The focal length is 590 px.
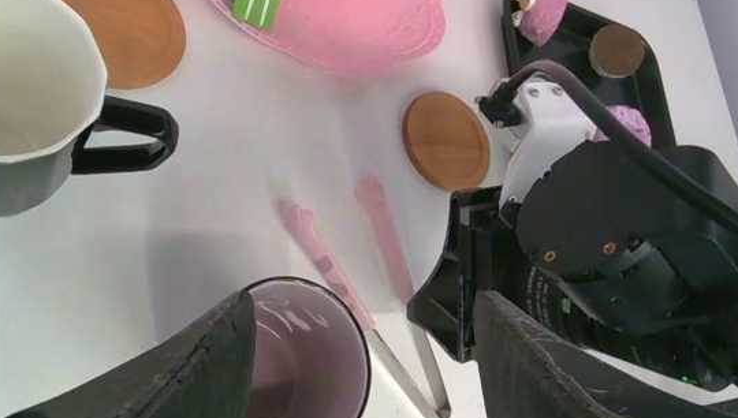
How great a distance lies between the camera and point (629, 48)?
633mm

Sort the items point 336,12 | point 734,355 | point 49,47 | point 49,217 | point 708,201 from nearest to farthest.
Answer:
point 708,201
point 734,355
point 49,47
point 49,217
point 336,12

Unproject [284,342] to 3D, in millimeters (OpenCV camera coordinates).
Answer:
(-52, 82, 357)

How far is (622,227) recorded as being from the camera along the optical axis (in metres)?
0.19

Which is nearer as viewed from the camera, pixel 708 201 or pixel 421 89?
pixel 708 201

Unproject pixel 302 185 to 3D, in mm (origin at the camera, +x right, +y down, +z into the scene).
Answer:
(-47, -16, 415)

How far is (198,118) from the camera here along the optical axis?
1.276 feet

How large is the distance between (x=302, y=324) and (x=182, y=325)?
7.2cm

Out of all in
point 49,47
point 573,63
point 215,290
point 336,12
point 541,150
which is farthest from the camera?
point 573,63

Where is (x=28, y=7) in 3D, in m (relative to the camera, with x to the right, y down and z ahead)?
(-0.145, -0.086, 0.252)

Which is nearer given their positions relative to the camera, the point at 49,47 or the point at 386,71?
the point at 49,47

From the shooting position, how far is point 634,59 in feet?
2.07

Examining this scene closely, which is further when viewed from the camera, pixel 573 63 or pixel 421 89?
pixel 573 63

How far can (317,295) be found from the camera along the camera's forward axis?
0.30 m

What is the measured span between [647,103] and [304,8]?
0.43 m

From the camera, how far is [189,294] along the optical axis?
351mm

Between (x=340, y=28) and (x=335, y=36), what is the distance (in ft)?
0.03

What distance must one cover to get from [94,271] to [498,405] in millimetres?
276

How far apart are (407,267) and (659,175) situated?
262 mm

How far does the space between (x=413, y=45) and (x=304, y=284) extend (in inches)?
10.88

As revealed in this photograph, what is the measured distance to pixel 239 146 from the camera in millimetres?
398

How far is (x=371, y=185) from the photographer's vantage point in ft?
1.46

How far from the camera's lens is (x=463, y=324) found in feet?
1.09
